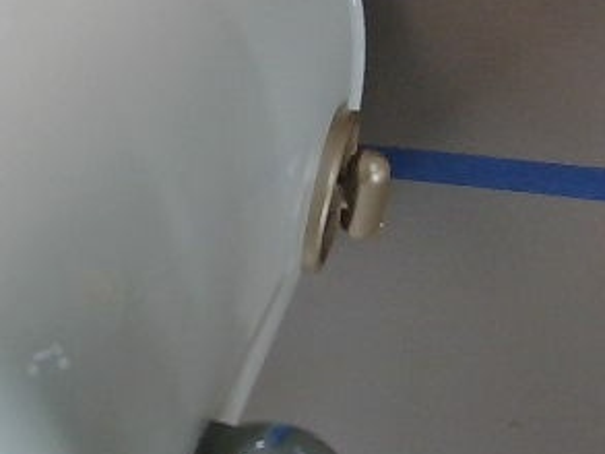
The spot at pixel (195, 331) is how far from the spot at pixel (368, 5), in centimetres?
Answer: 11.9 centimetres
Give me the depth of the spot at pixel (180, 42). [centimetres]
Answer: 16.0 centimetres
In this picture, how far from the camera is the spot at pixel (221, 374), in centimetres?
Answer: 16.7 centimetres
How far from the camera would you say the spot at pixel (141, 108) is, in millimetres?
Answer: 147 millimetres
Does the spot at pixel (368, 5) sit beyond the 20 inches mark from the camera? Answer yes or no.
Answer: No
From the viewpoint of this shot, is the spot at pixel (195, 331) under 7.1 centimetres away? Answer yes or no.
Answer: No
